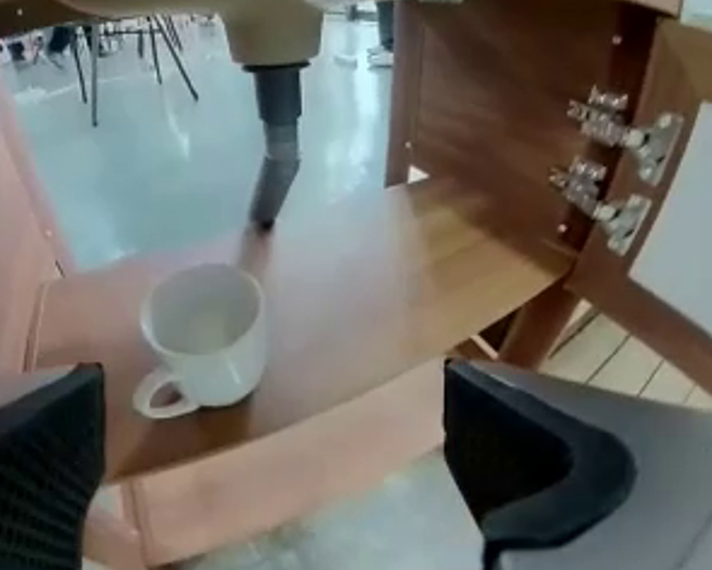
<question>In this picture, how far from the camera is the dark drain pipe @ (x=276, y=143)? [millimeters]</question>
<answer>279</answer>
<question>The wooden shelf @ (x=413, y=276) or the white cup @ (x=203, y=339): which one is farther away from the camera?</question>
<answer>wooden shelf</answer>
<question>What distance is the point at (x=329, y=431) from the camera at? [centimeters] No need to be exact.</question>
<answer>54</answer>
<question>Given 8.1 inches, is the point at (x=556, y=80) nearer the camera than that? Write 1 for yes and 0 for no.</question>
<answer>0</answer>
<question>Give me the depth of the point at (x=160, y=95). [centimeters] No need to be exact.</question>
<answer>131</answer>
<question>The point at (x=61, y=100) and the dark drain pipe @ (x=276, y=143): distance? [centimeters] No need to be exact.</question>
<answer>183</answer>
